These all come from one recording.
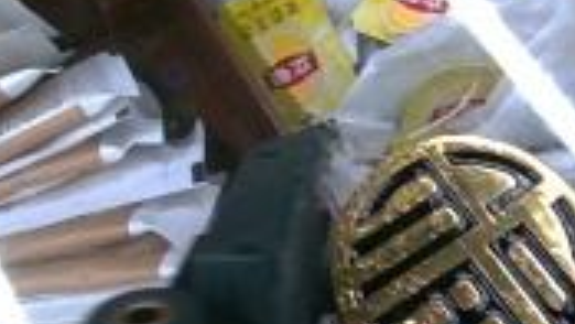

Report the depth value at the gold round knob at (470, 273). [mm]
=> 85 mm.
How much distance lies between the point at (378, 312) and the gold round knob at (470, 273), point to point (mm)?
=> 12 mm.
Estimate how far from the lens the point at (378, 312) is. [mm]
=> 86 mm.
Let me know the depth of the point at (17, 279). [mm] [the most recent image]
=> 131 mm.
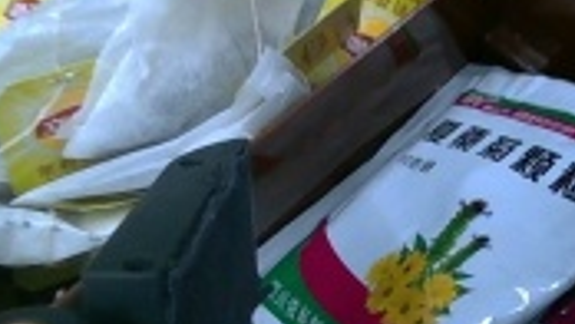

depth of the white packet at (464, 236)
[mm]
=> 120 mm.
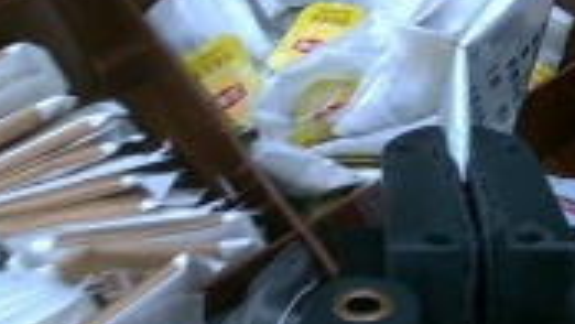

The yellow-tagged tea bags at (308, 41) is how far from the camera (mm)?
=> 243 mm.
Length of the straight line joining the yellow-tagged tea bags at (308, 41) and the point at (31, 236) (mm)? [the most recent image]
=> 105 mm.
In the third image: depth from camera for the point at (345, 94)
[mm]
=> 223 mm.
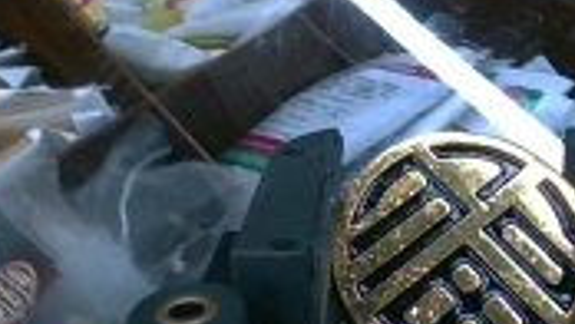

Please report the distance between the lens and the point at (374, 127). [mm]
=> 204 mm.
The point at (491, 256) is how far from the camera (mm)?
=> 86 mm.
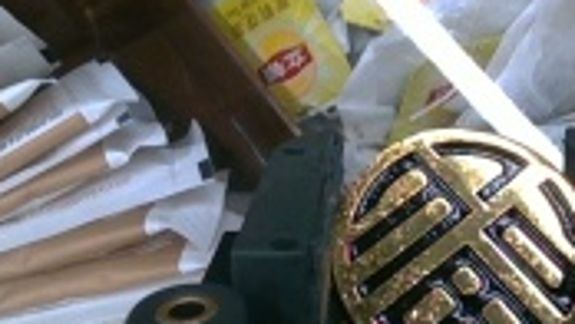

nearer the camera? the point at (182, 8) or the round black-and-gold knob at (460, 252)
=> The round black-and-gold knob at (460, 252).
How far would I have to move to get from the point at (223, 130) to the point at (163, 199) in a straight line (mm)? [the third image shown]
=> 26 mm.
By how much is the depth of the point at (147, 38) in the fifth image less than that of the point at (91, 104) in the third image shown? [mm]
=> 84 mm.
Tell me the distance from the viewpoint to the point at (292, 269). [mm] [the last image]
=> 72 mm.
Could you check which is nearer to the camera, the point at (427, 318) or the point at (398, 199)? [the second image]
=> The point at (427, 318).
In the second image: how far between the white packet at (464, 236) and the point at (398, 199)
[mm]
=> 18 mm.
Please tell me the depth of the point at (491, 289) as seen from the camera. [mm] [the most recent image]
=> 82 mm.
